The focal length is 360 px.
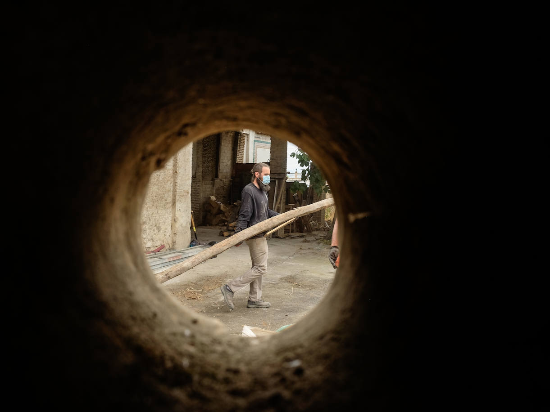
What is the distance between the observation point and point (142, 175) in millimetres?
1975

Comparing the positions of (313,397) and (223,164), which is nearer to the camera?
(313,397)

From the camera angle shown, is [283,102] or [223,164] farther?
[223,164]

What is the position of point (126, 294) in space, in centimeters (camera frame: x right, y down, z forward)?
(-65, 39, 154)

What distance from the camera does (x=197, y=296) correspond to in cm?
590

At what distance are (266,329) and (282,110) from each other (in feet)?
11.4

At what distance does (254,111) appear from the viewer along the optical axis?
1.91 meters

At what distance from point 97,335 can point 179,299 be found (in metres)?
4.68

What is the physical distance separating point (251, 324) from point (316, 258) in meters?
4.72

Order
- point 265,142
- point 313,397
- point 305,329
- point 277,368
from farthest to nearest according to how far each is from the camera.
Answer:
point 265,142, point 305,329, point 277,368, point 313,397

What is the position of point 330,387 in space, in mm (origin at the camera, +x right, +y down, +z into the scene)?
(190, 618, 1220)

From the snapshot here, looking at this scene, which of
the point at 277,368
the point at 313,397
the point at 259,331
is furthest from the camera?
the point at 259,331

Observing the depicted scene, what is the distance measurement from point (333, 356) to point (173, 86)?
1.20 m

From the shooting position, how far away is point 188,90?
1.46 meters

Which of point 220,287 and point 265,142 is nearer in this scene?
point 220,287

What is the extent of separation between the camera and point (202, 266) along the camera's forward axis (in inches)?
308

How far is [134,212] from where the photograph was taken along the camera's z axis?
209cm

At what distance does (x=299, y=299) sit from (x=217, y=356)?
179 inches

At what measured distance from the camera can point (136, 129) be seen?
146 centimetres

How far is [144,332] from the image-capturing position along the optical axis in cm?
142

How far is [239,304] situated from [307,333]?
416cm

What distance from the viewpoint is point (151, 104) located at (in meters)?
1.37

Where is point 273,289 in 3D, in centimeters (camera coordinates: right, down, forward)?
(-3, 153, 648)
